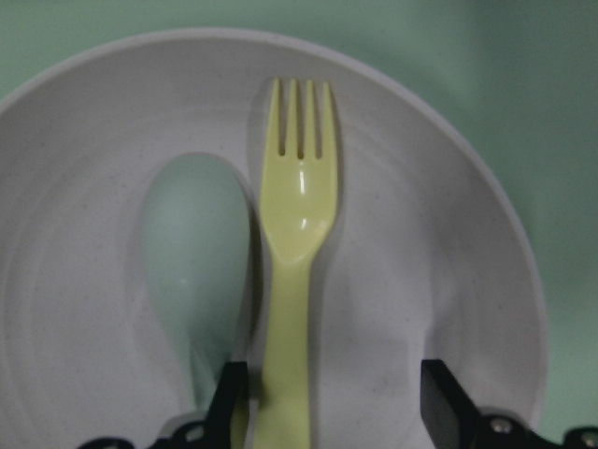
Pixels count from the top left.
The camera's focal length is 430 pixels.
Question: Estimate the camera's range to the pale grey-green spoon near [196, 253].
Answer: 0.139 meters

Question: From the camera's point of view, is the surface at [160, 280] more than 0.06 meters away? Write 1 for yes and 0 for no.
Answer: 1

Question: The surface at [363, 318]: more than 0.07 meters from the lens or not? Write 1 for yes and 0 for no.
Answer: 1

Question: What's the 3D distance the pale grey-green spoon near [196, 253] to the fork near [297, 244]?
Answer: 0.033 meters

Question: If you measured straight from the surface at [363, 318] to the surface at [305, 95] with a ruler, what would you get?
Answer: 0.079 meters

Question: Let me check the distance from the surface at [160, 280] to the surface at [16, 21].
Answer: 0.097 meters

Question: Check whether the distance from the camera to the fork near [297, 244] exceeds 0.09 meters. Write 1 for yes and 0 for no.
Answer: 1

